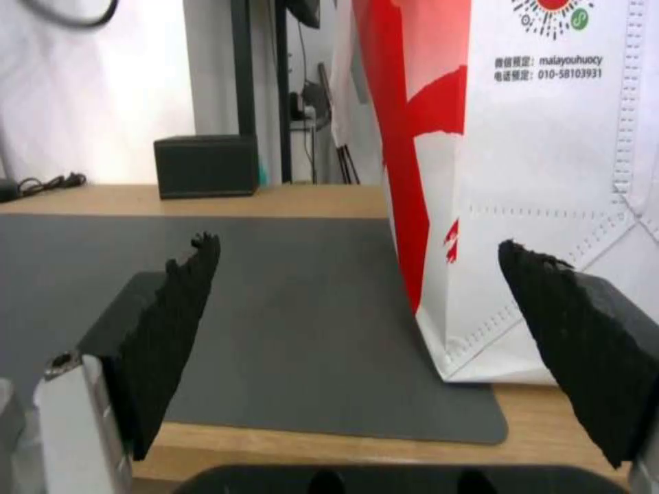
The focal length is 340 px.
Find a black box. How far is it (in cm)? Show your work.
Position in the image: (195, 165)
Endpoints: (157, 168), (257, 163)
Apparent size = sqrt((257 - 157)^2 + (168 - 163)^2) = 100 px
Real size: about 21.1 cm
Depth = focal length * real size / apparent size = 340 * 21.1 / 100 = 71.7 cm
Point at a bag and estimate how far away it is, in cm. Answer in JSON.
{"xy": [518, 105], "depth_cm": 19.5}
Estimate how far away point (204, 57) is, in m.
0.880
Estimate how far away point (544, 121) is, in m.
0.193
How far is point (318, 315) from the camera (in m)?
0.356
